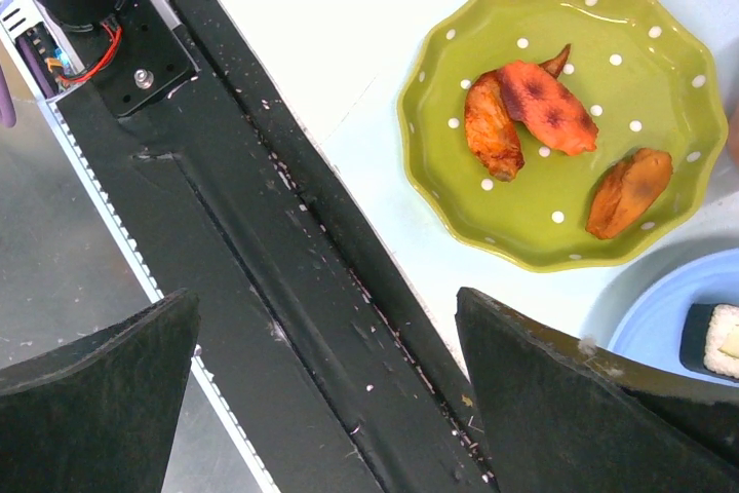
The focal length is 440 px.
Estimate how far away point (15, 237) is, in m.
0.331
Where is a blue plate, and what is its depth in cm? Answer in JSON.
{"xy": [718, 279], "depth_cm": 26.7}
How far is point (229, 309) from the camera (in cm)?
30.4
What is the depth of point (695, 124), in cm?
27.3
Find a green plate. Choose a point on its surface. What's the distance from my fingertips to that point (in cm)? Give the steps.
Where the fingertips would meet: pixel (326, 299), depth ≈ 14.9 cm
Green plate: pixel (639, 76), depth ≈ 28.6 cm
Ahead = object depth - fingertip depth = 28.6 - 14.9 = 13.7 cm
Right of the fingertips ≈ 20.5 cm
Down from the fingertips ≈ -13.0 cm
Distance = √(ahead² + right² + down²) = √(13.7² + 20.5² + (-13.0)²) = 27.9 cm
